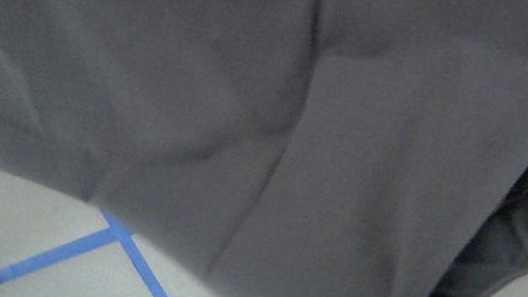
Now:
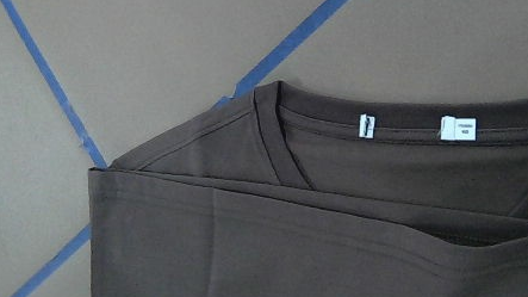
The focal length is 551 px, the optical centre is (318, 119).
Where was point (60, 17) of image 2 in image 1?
out of view
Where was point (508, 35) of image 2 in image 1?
out of view
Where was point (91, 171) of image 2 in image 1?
out of view
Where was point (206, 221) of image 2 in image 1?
out of view
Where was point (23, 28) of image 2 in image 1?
out of view
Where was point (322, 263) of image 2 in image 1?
out of view
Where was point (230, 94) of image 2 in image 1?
out of view
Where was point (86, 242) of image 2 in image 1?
out of view
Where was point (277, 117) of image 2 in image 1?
out of view
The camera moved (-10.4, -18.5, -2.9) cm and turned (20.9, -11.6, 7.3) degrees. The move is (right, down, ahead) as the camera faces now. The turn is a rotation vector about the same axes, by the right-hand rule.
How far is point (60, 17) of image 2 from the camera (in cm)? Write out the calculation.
Match in image 1: out of view, so can't triangulate
Depth by eye ≈ 43.8 cm
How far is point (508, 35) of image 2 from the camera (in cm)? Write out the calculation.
Match in image 1: out of view, so can't triangulate
Depth by eye ≈ 29.5 cm
